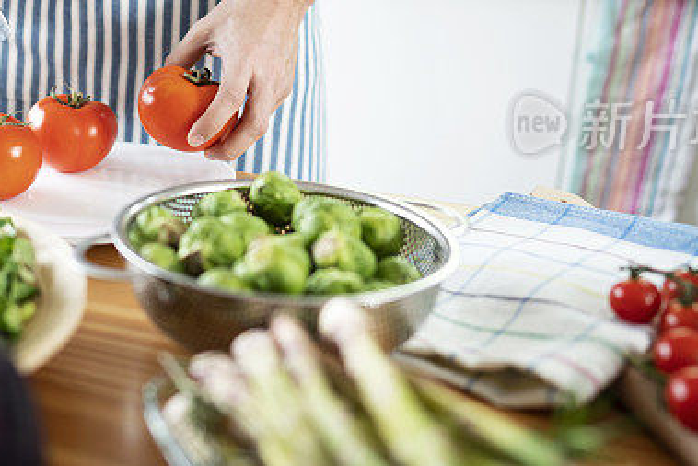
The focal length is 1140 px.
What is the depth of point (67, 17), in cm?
116.5
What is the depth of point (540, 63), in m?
1.81
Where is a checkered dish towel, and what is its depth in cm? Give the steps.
Pixel: (549, 301)
Edges: (413, 367), (693, 227)
Size in the image = √((693 - 413)² + (367 - 227)²) = 313 px
Actual size ≈ 22.4 cm
Depth = focal length × actual size / size in the image = 1140 × 22.4 / 313 = 81.6 cm
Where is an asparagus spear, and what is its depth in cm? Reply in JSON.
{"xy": [426, 454], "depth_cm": 55.8}
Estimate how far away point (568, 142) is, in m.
1.84
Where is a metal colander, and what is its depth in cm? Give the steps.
Pixel: (256, 310)
Edges: (94, 273), (452, 269)
Size in the image = √((452 - 94)² + (273 - 269)²) = 358 px
Actual size ≈ 22.8 cm
Depth = focal length × actual size / size in the image = 1140 × 22.8 / 358 = 72.6 cm
